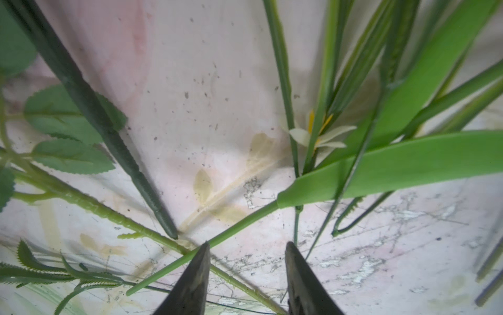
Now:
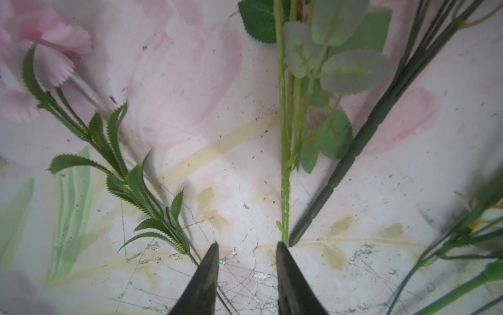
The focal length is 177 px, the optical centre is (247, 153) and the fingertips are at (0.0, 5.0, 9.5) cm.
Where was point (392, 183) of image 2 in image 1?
[199, 102]
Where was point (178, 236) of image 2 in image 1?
[107, 276]
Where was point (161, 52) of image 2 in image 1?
out of view
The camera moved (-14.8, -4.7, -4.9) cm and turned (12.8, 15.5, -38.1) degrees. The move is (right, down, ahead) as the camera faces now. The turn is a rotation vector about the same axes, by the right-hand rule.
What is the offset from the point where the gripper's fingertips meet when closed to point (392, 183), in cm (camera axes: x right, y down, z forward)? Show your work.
In image 1: (199, 102)
Lens distortion: small
Corrected for the turn = (199, 102) rotated by (-12.8, -15.5, 38.1) degrees = (183, 103)
Disparity in x = 183 - 392 = -209 px
Pixels from centre = 183 - 247 = -64 px
Depth = (focal length * move right - pixels from centre * move ahead) / disparity = (177 * (-14.8) - (-64) * (-4.9)) / (-209) = (-2619.6 - 313.6) / (-209) = -2933.2 / (-209) = 14.0 cm
Right of the camera ≈ 11.5 cm
Down from the camera ≈ 2.2 cm
From the fingertips = (right, down, depth) - fingertips = (11.5, 2.2, 14.0) - (0.0, 5.0, 9.5) = (11.5, -2.8, 4.5) cm
Is that point where the fingertips would close? no
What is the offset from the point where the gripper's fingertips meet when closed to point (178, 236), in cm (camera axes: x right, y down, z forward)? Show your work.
In image 1: (107, 276)
Lens distortion: small
Corrected for the turn = (107, 276) rotated by (-12.8, -15.5, 38.1) degrees = (-139, 197)
Disparity in x = -139 - 178 = -317 px
Pixels from centre = -139 - 247 = -386 px
Depth = (focal length * move right - pixels from centre * move ahead) / disparity = (177 * (-14.8) - (-386) * (-4.9)) / (-317) = (-2619.6 - 1891.4) / (-317) = -4511 / (-317) = 14.2 cm
Right of the camera ≈ -5.6 cm
Down from the camera ≈ 6.3 cm
From the fingertips = (right, down, depth) - fingertips = (-5.6, 6.3, 14.2) - (0.0, 5.0, 9.5) = (-5.6, 1.3, 4.7) cm
Is that point where the fingertips would close? no
